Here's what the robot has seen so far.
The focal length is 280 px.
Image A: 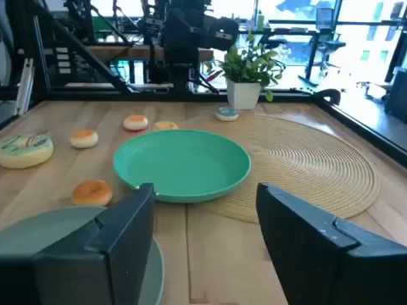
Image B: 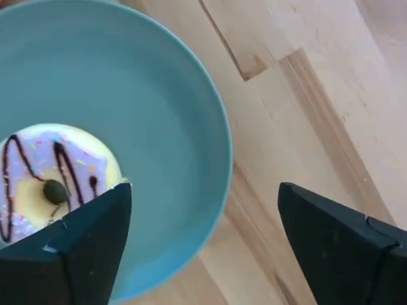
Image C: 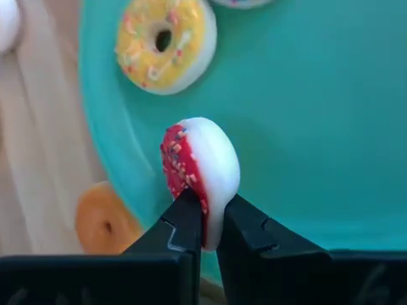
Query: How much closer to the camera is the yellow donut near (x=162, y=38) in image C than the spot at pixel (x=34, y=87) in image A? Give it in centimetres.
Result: 55.1 centimeters
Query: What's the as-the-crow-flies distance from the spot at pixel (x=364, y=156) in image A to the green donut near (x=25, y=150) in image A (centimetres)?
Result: 55.6 centimeters
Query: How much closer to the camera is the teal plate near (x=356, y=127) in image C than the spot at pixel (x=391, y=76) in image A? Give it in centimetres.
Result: 402.5 centimeters
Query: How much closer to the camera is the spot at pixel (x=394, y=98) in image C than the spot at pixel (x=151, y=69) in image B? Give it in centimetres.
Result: 7.2 centimeters
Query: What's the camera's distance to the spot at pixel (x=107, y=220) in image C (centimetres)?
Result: 15.0 centimeters
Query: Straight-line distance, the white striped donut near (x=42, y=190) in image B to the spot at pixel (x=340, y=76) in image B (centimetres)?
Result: 20.3 centimeters
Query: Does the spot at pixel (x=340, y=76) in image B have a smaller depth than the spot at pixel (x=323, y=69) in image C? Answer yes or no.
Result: No
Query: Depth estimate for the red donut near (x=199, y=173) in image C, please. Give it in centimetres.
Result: 8.4 centimeters
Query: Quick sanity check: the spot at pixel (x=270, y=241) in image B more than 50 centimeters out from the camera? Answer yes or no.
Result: No
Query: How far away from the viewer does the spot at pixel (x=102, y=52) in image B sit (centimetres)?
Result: 16.9 centimeters
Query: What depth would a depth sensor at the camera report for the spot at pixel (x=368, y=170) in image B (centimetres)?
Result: 19.8 centimeters
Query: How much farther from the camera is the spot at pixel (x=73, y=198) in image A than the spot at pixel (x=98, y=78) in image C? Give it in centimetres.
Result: 18.7 centimeters
